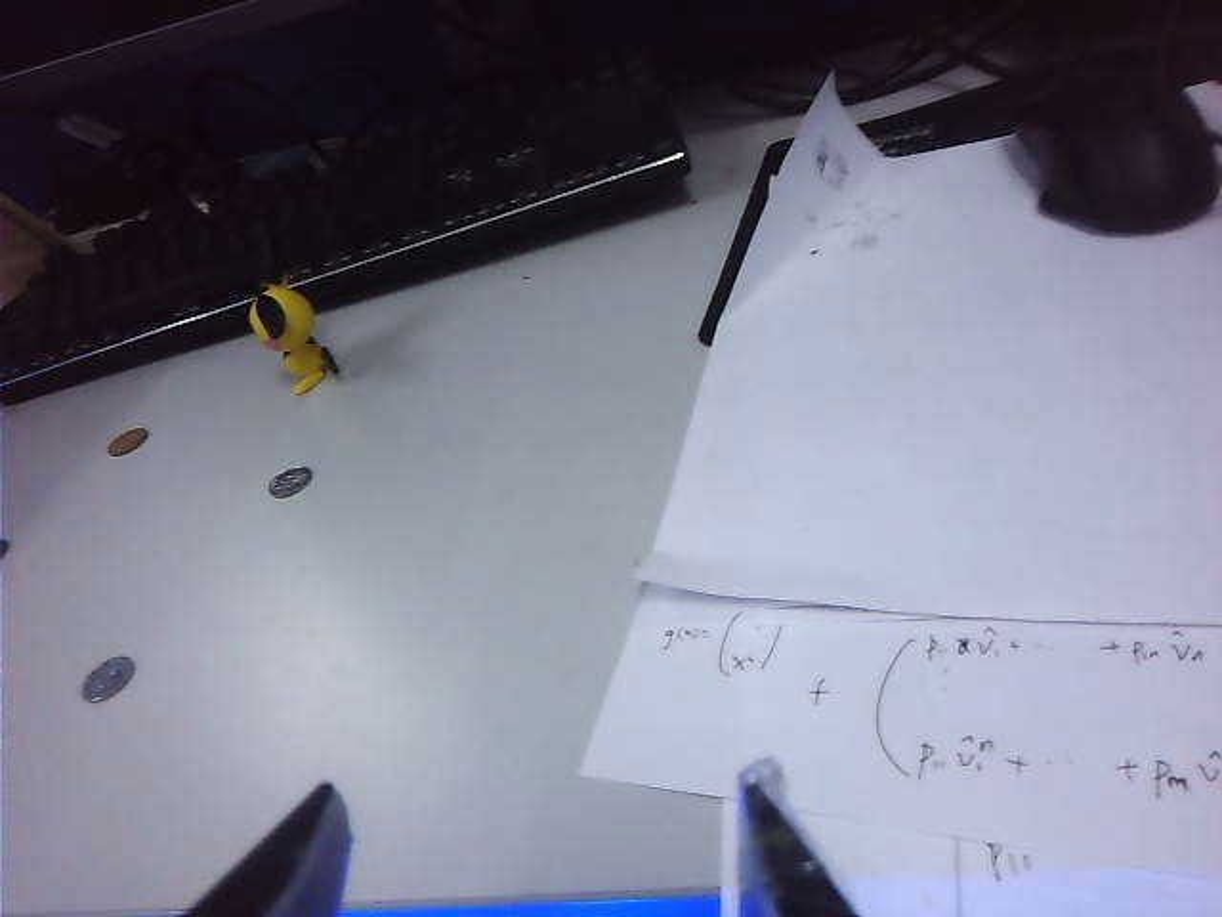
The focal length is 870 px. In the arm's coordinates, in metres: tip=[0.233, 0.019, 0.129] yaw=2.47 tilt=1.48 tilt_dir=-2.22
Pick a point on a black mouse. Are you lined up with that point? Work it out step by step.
Black mouse: at (1117, 161)
Going straight down, the gripper lands: below the image
Offset right in the image ≈ 0.188 m
Offset up in the image ≈ 0.303 m
Image right, in the arm's axes = (cos(yaw), sin(yaw)) = (cos(2.47), sin(2.47)) = (-0.783, 0.622)
Image up, in the arm's axes = (-sin(yaw), cos(yaw)) = (-0.622, -0.783)
Move = offset right · image right + offset up · image up = 0.188 · (-0.783, 0.622) + 0.303 · (-0.622, -0.783) = (-0.336, -0.120) m
Target = tip + move = (0.233, 0.019) + (-0.336, -0.120) = (-0.103, -0.101) m
Distance to move = √((-0.336)² + (-0.120)²) = 0.357 m
Lined up (within 0.02 m)? 0.357 ≥ 0.02, so no
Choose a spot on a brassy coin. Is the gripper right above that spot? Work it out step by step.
Brassy coin: at (126, 440)
Going straight down, the gripper lands: below the image
Offset right in the image ≈ -0.286 m
Offset up in the image ≈ 0.302 m
Image right, in the arm's axes = (cos(yaw), sin(yaw)) = (cos(2.47), sin(2.47)) = (-0.783, 0.622)
Image up, in the arm's axes = (-sin(yaw), cos(yaw)) = (-0.622, -0.783)
Move = offset right · image right + offset up · image up = -0.286 · (-0.783, 0.622) + 0.302 · (-0.622, -0.783) = (0.036, -0.414) m
Target = tip + move = (0.233, 0.019) + (0.036, -0.414) = (0.269, -0.395) m
Distance to move = √(0.036² + (-0.414)²) = 0.416 m
Lined up (within 0.02 m)? 0.416 ≥ 0.02, so no
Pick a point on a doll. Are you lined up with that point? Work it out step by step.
Doll: at (289, 335)
Going straight down, the gripper lands: below the image
Offset right in the image ≈ -0.180 m
Offset up in the image ≈ 0.309 m
Image right, in the arm's axes = (cos(yaw), sin(yaw)) = (cos(2.47), sin(2.47)) = (-0.783, 0.622)
Image up, in the arm's axes = (-sin(yaw), cos(yaw)) = (-0.622, -0.783)
Move = offset right · image right + offset up · image up = -0.180 · (-0.783, 0.622) + 0.309 · (-0.622, -0.783) = (-0.051, -0.354) m
Target = tip + move = (0.233, 0.019) + (-0.051, -0.354) = (0.182, -0.335) m
Distance to move = √((-0.051)² + (-0.354)²) = 0.358 m
Lined up (within 0.02 m)? 0.358 ≥ 0.02, so no
